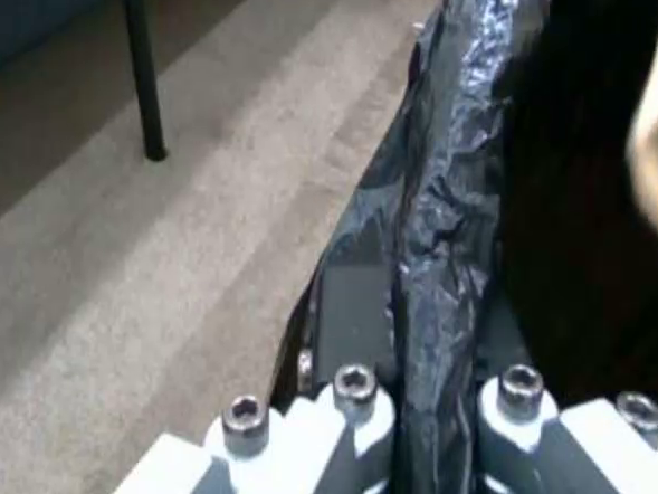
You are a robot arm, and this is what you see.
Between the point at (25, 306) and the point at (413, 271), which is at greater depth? The point at (25, 306).
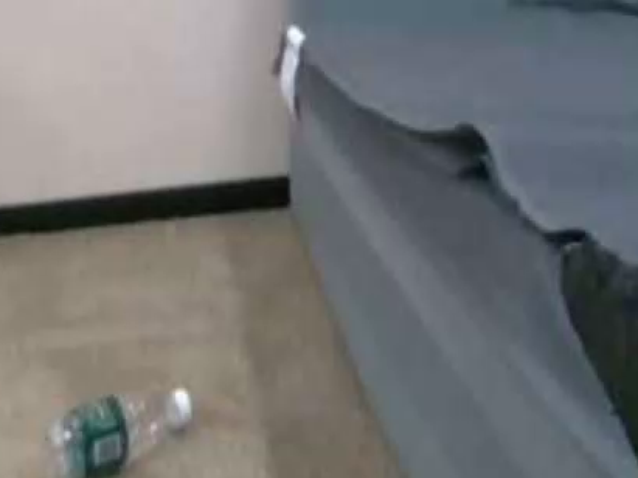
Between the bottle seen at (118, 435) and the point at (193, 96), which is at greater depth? The point at (193, 96).
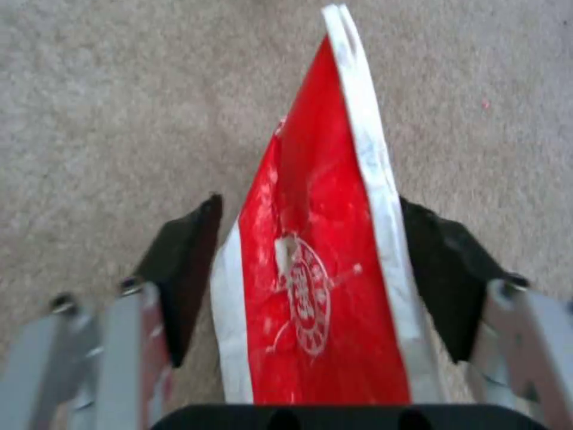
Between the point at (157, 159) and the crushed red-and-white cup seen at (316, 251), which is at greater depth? The point at (157, 159).
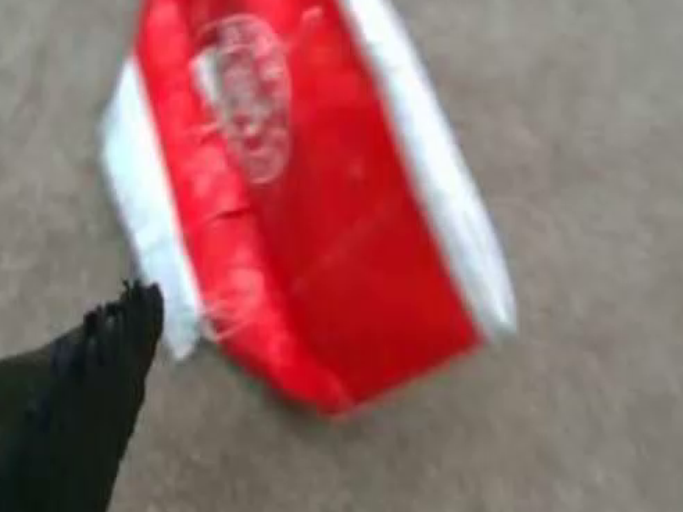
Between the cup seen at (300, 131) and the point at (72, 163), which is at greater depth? The point at (72, 163).
